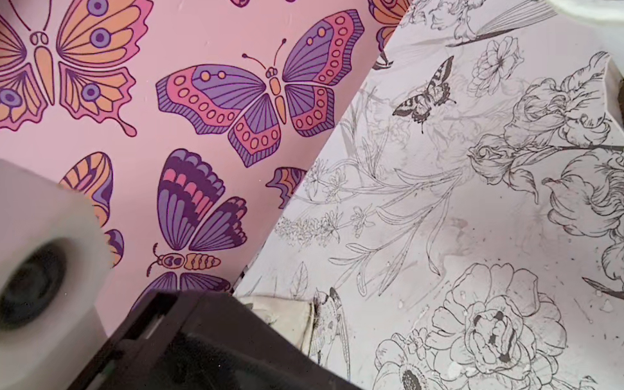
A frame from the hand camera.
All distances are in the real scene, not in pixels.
As the crow flies, pixel [8, 113] to pixel [6, 26] is 3.5 in.
From the lens, pixel [475, 20] is about 18.1 in away.
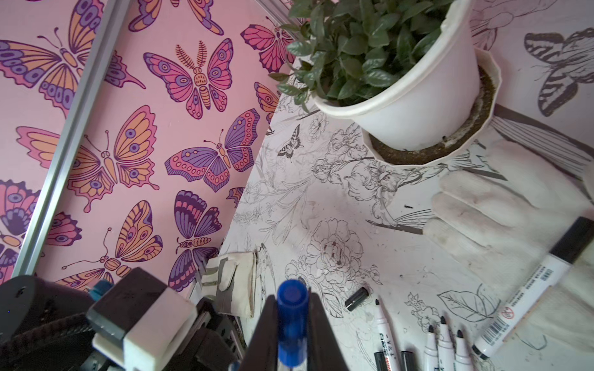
As the crow flies, pixel [358, 318] to pixel [440, 169] is 8.3 in.
From the lens, pixel [303, 70] is about 9.6 in away.
